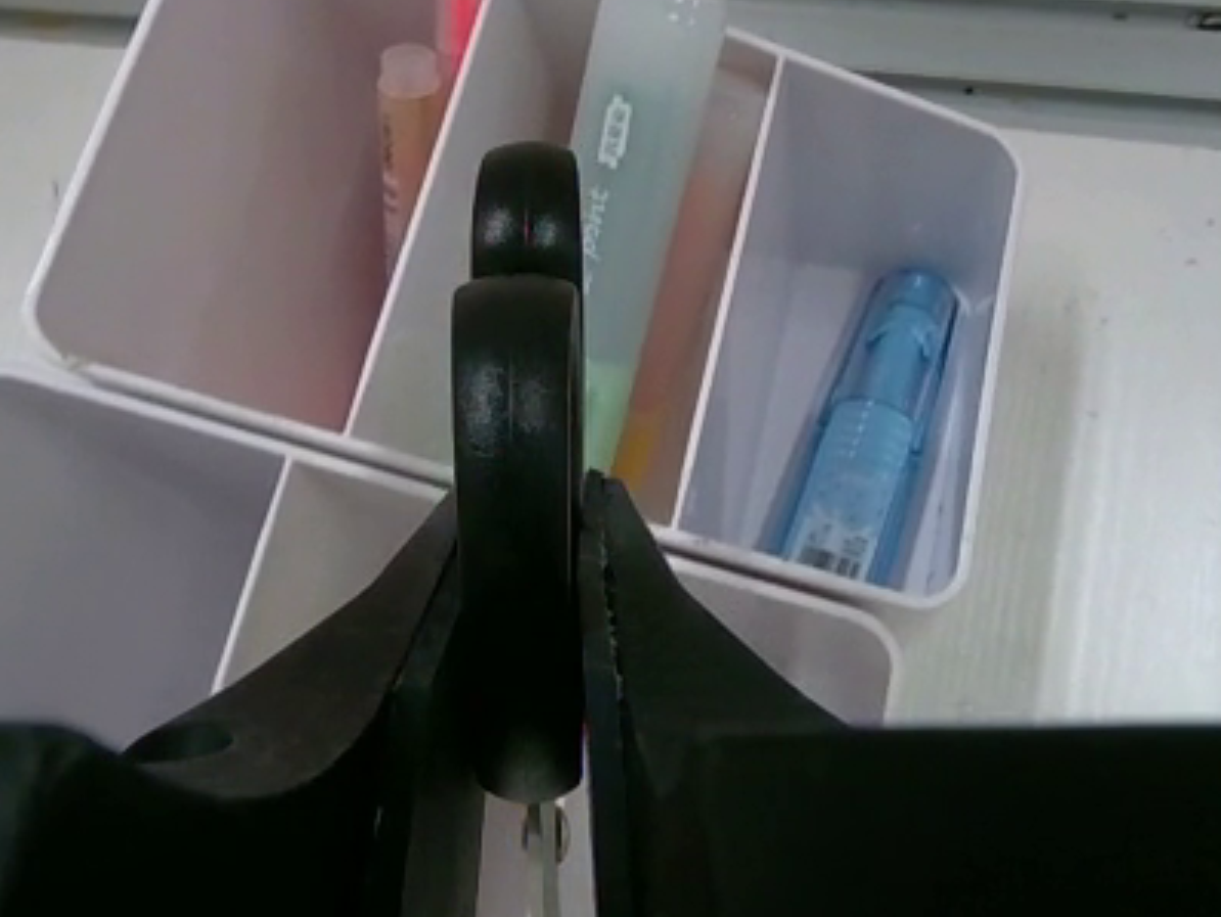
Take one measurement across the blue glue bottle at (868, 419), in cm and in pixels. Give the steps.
Real span ≈ 2.3 cm
Edges: (825, 403), (923, 439)
Span in the image = √((923 − 825)² + (439 − 403)²) = 104 px
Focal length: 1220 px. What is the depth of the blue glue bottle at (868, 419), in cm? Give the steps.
Distance from the camera = focal length × real span / span in the image = 1220 × 2.3 / 104 = 27.0 cm
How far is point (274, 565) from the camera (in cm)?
19.0
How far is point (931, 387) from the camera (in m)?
0.28
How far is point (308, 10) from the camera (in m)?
0.23
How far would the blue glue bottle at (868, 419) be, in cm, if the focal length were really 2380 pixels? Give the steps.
Distance from the camera = focal length × real span / span in the image = 2380 × 2.3 / 104 = 52.6 cm
